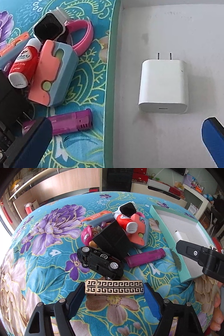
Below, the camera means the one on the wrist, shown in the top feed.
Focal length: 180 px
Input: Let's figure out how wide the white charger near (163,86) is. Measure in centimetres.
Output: roughly 4.0 centimetres
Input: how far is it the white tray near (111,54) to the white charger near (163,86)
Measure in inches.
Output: roughly 2.4 inches
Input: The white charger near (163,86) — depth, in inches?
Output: roughly 5.6 inches
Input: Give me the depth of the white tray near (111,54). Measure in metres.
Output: roughly 0.172 metres
